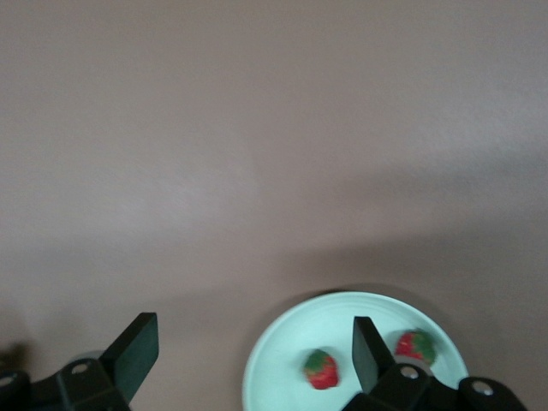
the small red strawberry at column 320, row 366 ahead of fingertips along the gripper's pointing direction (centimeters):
12
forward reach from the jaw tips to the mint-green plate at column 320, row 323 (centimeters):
15
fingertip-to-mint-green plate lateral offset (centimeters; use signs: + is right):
5
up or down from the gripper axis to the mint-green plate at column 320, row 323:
down
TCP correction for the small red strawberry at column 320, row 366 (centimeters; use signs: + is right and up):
5, -9
